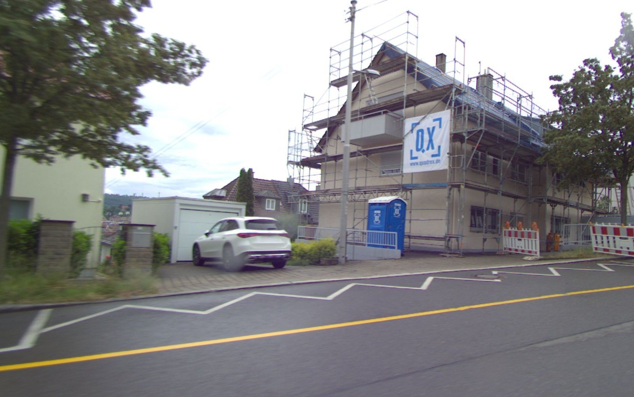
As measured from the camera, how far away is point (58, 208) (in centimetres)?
1322

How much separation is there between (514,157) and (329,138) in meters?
10.5

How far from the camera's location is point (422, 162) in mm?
16724

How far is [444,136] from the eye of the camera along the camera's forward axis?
15.9 metres

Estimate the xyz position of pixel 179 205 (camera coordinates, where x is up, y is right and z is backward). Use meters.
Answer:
(-0.28, -5.32, -15.68)

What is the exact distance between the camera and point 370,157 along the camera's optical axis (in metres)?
21.1

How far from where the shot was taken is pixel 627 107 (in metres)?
12.9

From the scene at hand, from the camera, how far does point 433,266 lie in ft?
34.3

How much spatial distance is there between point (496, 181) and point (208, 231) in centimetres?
1498

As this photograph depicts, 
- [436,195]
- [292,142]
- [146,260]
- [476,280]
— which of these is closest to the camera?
[476,280]

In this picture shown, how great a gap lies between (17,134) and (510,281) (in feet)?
30.1

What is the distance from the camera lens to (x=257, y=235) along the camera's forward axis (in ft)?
38.1

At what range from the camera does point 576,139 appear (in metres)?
12.8

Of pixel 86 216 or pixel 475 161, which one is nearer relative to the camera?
pixel 86 216

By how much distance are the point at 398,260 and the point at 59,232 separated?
9.42 meters

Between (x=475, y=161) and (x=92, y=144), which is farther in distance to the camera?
(x=475, y=161)

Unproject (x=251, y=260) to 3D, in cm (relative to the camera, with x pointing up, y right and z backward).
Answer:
(-174, -190, -1165)

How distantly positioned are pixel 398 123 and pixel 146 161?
14227 mm

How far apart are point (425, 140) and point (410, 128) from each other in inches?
42.0

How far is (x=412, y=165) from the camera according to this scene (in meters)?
17.2

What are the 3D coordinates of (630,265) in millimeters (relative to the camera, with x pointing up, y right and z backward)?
(-1703, 8325, -9793)

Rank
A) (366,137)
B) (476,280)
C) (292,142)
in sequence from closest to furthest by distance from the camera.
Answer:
(476,280), (366,137), (292,142)

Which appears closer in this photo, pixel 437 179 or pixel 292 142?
pixel 437 179
